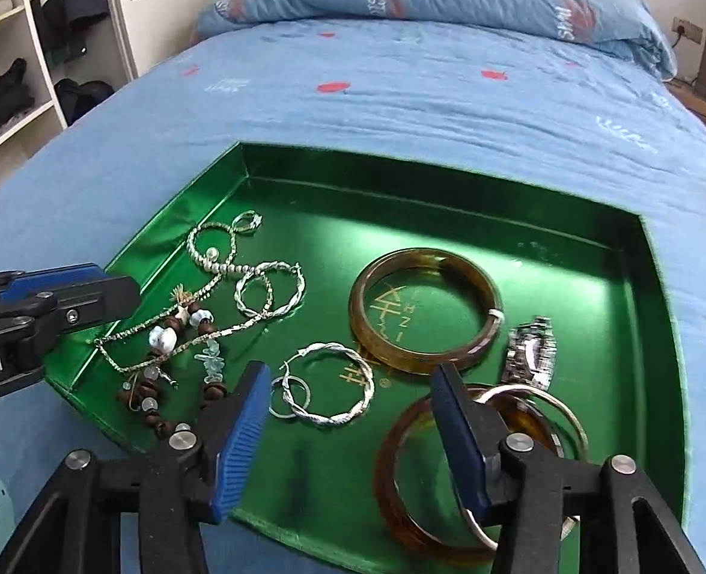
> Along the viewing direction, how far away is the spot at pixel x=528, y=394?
about 5.4 in
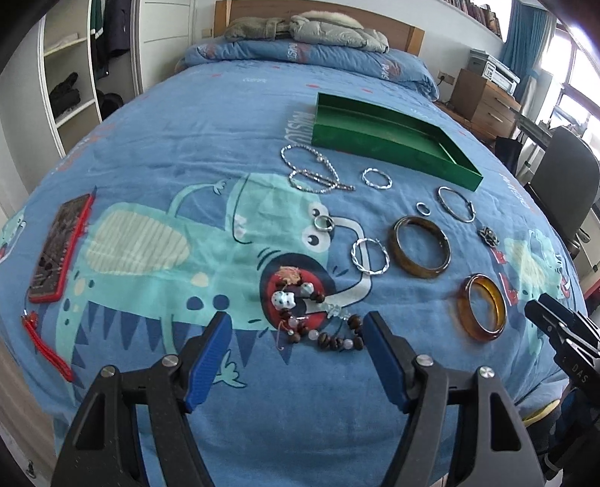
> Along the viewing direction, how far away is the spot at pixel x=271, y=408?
about 5.0 in
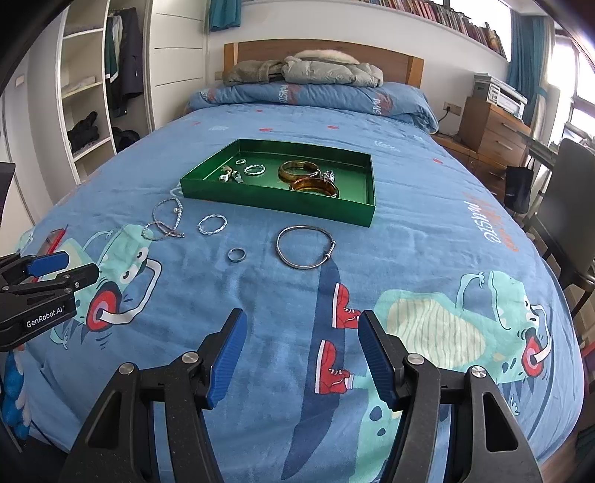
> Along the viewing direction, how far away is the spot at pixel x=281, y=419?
about 5.6 in
